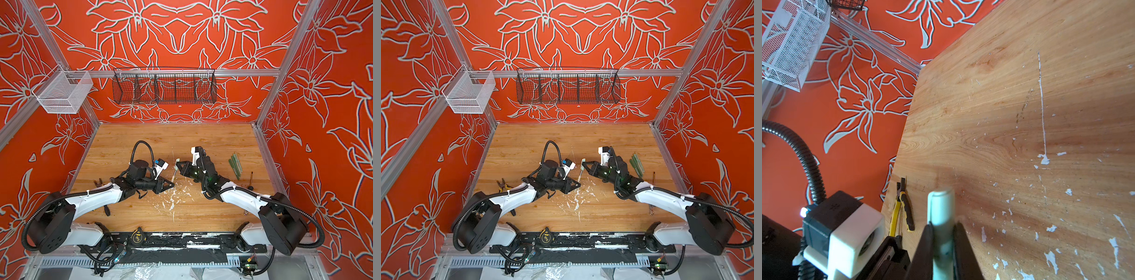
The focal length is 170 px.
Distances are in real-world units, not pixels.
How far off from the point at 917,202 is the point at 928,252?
403mm

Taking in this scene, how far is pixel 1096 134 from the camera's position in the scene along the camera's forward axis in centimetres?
19.5

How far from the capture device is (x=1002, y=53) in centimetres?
35.7

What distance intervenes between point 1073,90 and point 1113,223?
5.88 inches

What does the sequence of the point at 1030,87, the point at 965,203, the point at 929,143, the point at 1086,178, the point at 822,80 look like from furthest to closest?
the point at 822,80, the point at 929,143, the point at 965,203, the point at 1030,87, the point at 1086,178

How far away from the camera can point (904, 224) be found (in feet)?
1.543

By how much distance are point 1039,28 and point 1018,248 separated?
1.091 ft

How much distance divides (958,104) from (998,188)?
9.03 inches

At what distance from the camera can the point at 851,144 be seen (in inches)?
24.69

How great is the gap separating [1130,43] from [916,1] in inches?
20.40

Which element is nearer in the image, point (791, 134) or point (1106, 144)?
point (791, 134)

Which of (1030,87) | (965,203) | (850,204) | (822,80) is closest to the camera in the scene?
(850,204)

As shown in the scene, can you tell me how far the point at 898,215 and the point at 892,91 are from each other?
479 mm

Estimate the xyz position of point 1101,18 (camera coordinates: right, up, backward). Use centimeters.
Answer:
(20.2, 15.1, -22.5)

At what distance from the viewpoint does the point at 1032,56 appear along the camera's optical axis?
29.4 cm

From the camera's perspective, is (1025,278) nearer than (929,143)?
Yes

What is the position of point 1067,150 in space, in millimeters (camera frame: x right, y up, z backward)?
(147, -12, -212)

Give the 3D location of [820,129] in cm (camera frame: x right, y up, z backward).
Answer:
(-44.6, 3.6, -57.2)

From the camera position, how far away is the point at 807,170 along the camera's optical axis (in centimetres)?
13.9

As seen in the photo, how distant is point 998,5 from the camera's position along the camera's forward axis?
432 mm

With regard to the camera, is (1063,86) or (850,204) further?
(1063,86)

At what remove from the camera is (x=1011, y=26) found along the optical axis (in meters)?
0.362

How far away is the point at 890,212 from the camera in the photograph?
561mm
